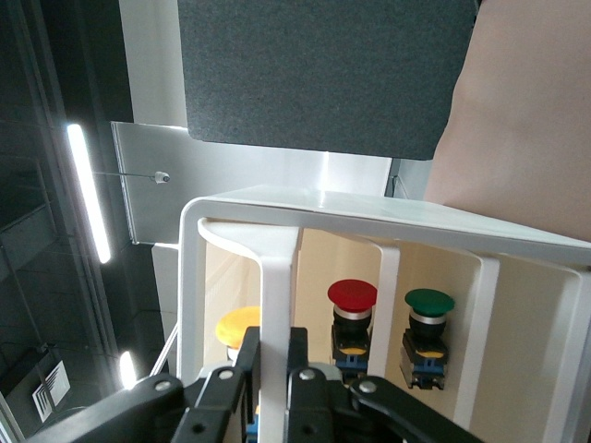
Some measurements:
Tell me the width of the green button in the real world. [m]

0.036 m wide.

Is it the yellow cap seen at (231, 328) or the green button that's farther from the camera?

The green button sits farther back.

